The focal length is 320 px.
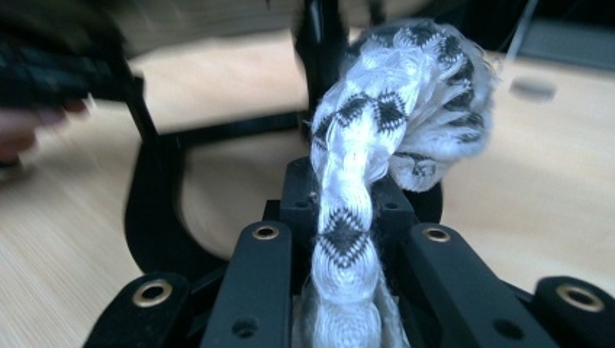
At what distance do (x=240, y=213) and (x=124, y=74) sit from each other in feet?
0.522

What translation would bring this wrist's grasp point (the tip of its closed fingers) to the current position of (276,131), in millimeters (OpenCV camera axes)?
(-42, -57, 236)

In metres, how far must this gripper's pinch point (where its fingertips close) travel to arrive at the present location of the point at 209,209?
0.179

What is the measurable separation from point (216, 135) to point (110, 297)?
0.188 metres

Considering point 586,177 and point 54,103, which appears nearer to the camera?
point 54,103

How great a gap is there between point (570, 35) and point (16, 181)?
1781 mm

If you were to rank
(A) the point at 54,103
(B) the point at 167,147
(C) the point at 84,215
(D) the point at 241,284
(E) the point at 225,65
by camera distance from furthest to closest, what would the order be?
1. (E) the point at 225,65
2. (B) the point at 167,147
3. (C) the point at 84,215
4. (A) the point at 54,103
5. (D) the point at 241,284

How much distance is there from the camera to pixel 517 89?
0.395m

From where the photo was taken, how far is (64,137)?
1.191ft

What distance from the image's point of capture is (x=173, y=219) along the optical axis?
256 mm

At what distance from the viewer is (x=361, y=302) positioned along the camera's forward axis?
2.71 inches

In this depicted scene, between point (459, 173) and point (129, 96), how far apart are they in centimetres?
30.1

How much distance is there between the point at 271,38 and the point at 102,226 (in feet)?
1.444

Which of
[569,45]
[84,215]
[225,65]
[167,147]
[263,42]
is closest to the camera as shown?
[84,215]

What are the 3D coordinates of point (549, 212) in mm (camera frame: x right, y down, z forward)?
(190, 29, 244)

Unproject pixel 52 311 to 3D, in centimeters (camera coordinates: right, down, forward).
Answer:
(-16.7, 9.0, 20.6)

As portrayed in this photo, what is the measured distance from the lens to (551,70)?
1.414 feet

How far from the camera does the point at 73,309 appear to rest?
206mm

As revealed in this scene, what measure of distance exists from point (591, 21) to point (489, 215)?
5.258 ft

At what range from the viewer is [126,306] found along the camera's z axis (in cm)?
5.6

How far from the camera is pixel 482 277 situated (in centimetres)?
6.0

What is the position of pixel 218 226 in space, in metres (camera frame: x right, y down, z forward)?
(-0.070, 0.041, 0.251)

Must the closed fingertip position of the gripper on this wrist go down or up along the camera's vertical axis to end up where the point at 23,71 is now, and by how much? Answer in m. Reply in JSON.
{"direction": "up", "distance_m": 0.085}

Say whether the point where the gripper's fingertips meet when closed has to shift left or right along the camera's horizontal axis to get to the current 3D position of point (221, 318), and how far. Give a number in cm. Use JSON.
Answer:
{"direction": "left", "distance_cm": 2.3}

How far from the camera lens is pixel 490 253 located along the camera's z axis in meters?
0.220

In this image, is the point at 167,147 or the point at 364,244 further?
the point at 167,147
